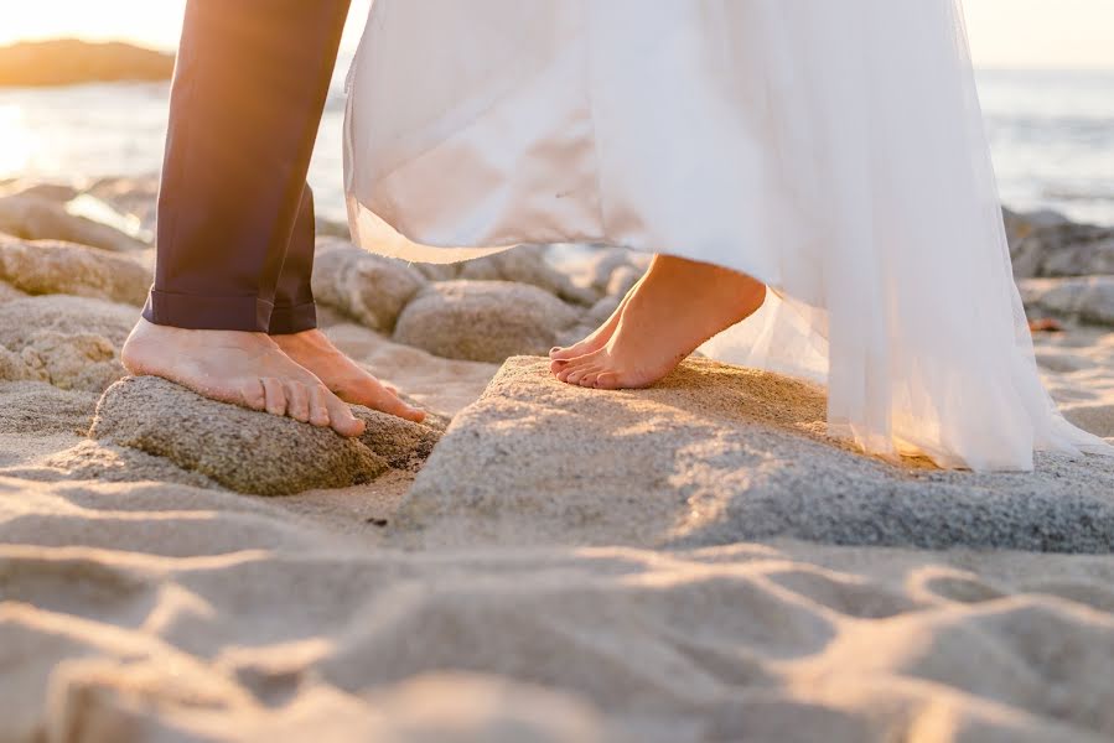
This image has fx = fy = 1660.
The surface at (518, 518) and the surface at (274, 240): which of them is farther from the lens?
the surface at (274, 240)
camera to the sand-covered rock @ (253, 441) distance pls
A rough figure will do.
~1.7 meters
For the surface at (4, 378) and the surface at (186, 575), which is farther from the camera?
the surface at (4, 378)
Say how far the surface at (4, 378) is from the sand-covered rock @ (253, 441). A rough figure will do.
~0.6 meters
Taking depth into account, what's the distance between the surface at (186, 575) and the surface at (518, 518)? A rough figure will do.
~0.3 meters
